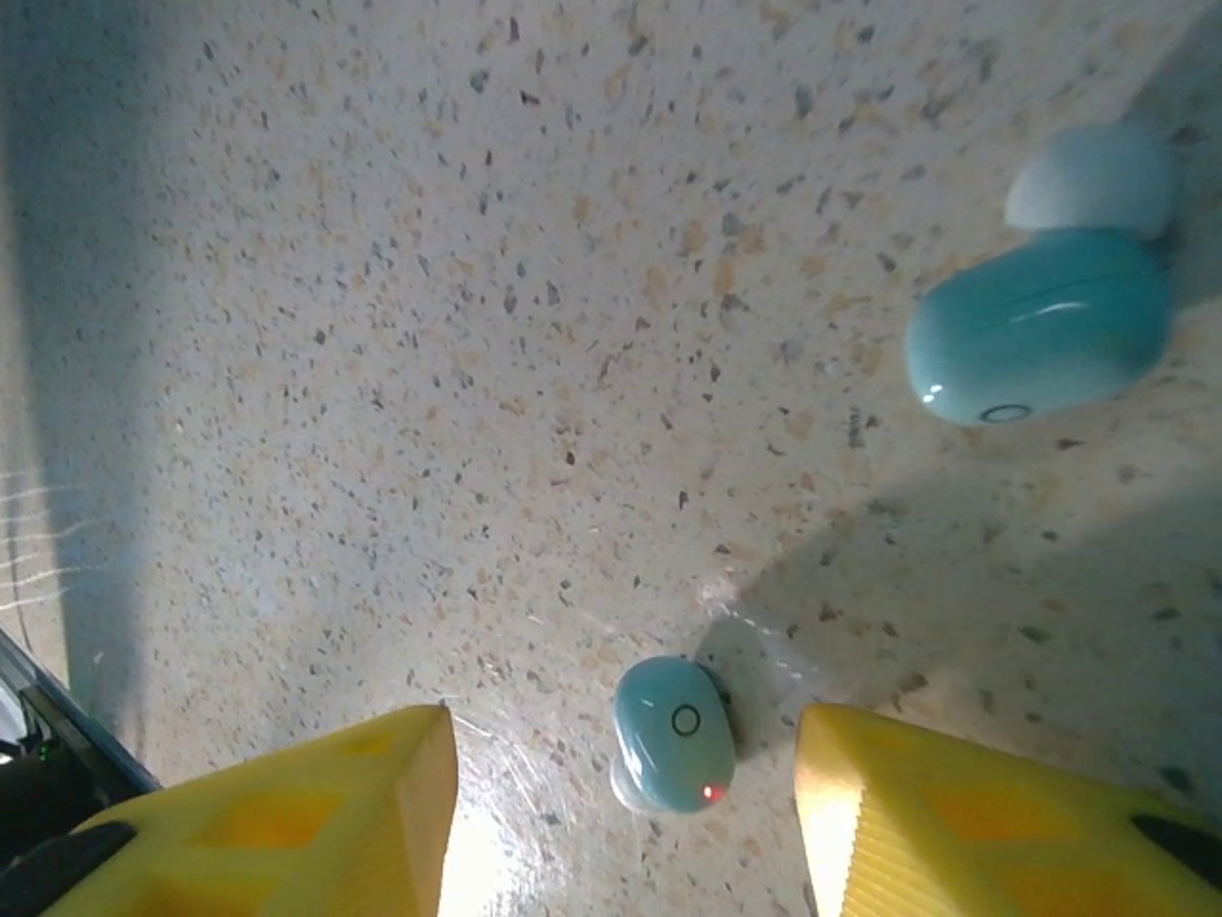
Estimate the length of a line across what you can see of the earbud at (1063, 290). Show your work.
Real span ≈ 1.5 cm
Opposite edges: (1012, 251), (1156, 361)
Span in the image = √((1156 - 1012)² + (361 - 251)²) = 181 px
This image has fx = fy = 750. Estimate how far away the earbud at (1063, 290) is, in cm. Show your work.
Depth = focal length × real span / span in the image = 750 × 1.5 / 181 = 6.2 cm
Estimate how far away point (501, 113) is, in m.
0.12
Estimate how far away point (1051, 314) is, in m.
0.06
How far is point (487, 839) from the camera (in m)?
0.16
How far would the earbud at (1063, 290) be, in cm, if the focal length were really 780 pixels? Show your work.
Depth = focal length × real span / span in the image = 780 × 1.5 / 181 = 6.5 cm
